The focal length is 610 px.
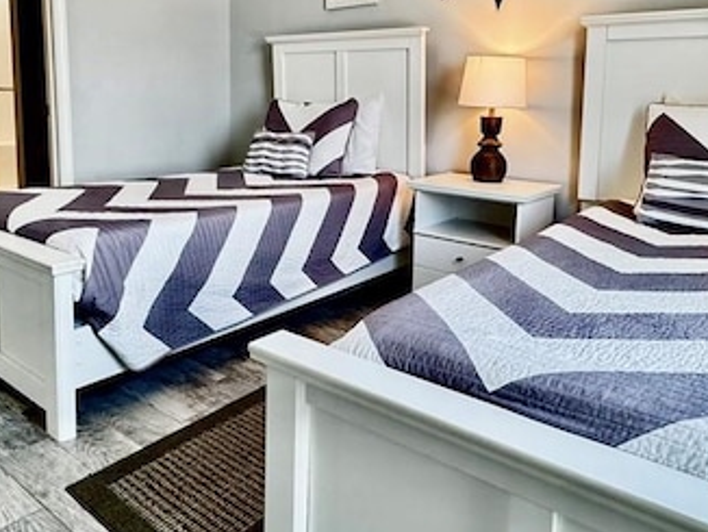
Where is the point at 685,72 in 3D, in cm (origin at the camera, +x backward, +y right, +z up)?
(-234, 127, 76)

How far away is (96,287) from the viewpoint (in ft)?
5.85

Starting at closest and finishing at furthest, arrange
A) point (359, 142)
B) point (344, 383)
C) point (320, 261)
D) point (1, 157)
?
point (344, 383), point (320, 261), point (359, 142), point (1, 157)

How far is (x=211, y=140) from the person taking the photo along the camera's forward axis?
12.8ft

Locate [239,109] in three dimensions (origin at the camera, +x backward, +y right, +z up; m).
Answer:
(-3.89, -0.76, 1.04)

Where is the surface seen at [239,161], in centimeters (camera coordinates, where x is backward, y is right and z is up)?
(-401, -77, 71)

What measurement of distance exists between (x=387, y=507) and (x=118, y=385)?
139cm

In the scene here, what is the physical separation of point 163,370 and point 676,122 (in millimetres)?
2068

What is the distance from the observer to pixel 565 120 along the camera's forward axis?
275 cm

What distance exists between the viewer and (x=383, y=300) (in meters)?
3.18

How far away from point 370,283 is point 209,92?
1.70m

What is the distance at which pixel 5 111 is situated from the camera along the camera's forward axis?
4.33 meters

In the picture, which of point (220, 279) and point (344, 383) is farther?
point (220, 279)

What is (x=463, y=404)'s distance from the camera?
100cm

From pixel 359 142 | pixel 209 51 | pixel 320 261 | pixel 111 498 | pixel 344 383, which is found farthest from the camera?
pixel 209 51

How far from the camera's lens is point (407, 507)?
1098 mm

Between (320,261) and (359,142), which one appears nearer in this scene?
(320,261)

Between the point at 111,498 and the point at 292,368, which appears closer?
the point at 292,368

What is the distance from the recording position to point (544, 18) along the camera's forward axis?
8.80ft

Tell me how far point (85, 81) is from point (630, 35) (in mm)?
2694

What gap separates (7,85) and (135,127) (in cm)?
162

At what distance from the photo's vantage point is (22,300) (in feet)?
6.11

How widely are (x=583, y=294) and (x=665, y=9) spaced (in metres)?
1.66
